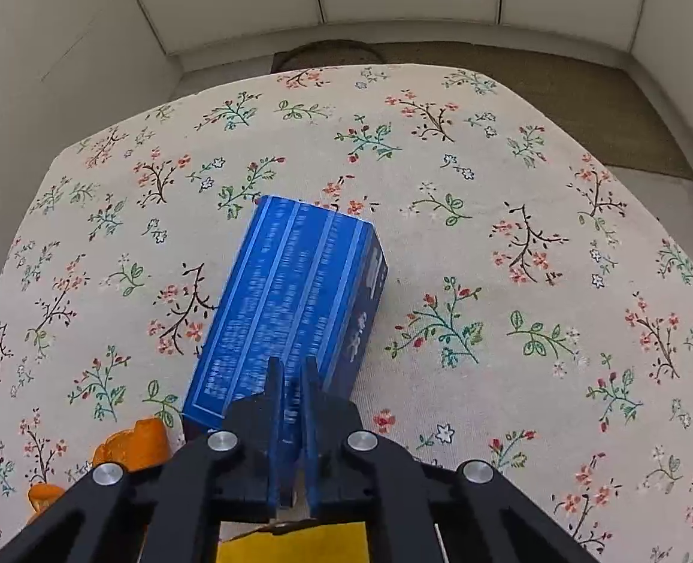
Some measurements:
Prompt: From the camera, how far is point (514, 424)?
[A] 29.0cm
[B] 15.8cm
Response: B

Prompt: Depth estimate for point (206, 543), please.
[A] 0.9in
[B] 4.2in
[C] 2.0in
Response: C

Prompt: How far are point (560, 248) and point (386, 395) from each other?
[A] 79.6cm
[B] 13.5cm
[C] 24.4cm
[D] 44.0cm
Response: B

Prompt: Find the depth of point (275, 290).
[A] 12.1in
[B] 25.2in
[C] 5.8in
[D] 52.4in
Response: C

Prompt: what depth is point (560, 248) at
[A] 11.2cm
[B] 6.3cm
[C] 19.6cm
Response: C

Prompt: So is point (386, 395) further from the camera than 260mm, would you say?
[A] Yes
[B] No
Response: B

